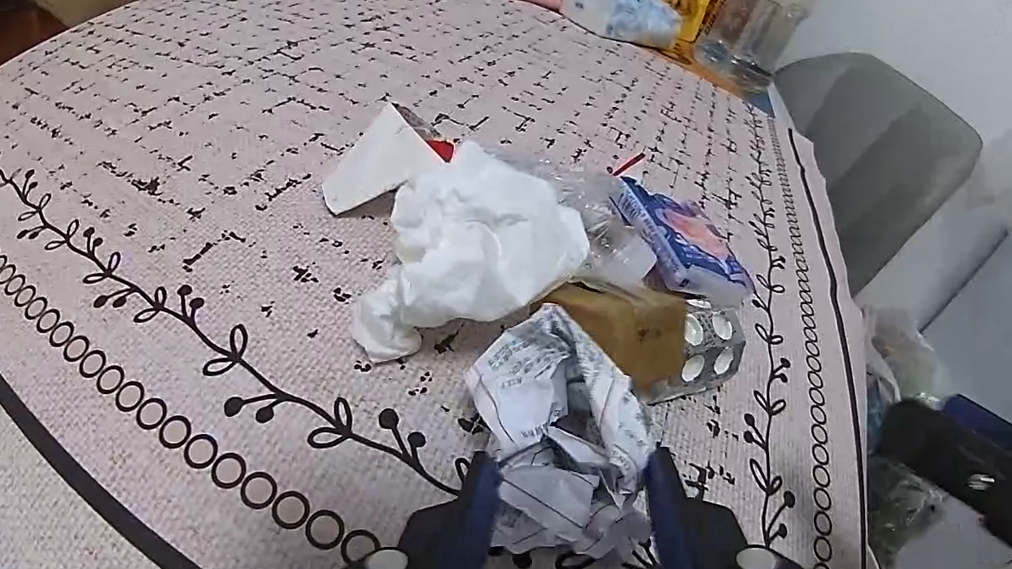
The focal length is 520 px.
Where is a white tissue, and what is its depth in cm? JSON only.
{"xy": [485, 239], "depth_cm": 14.4}
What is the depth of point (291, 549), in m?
0.113
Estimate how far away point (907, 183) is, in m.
0.685
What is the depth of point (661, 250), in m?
0.223
